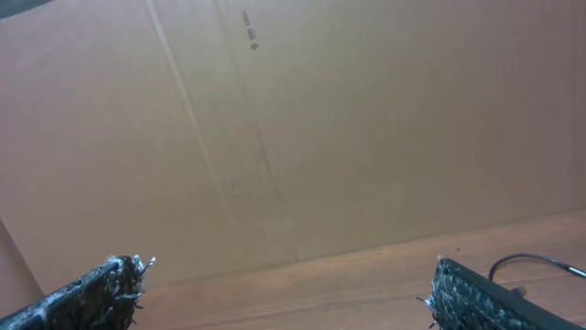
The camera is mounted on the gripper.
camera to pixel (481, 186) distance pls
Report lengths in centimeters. 62.8 cm
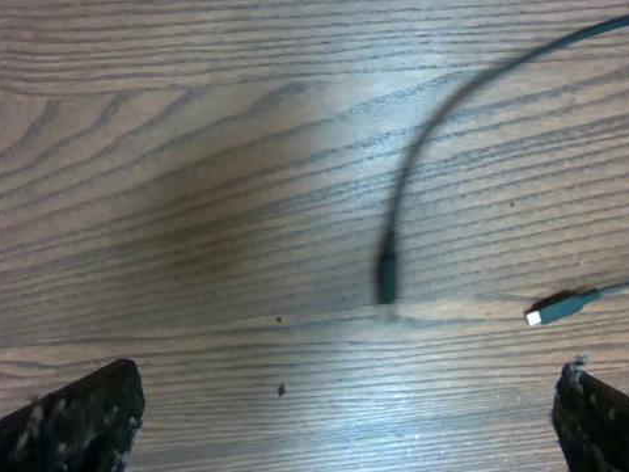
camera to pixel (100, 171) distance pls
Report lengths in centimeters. 21.9 cm
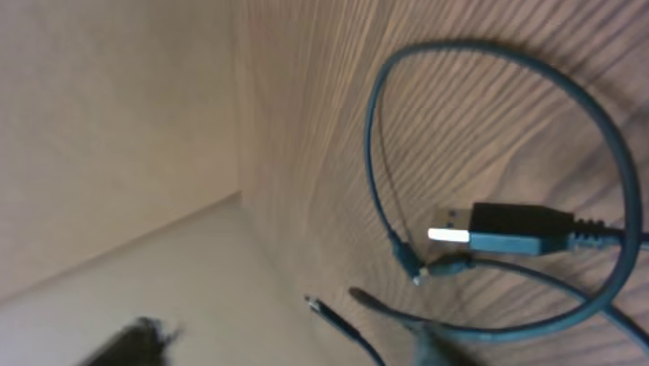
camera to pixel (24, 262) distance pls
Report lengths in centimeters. 62.6 cm
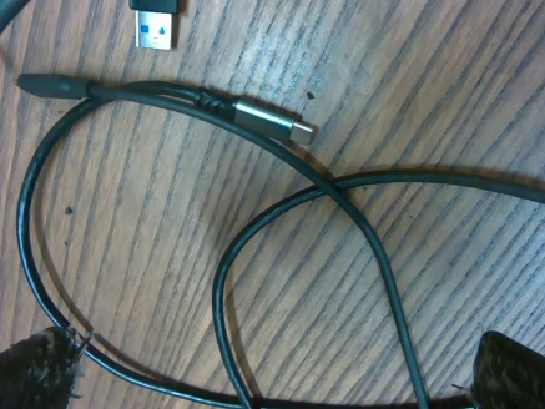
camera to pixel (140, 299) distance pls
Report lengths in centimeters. 18.4 cm
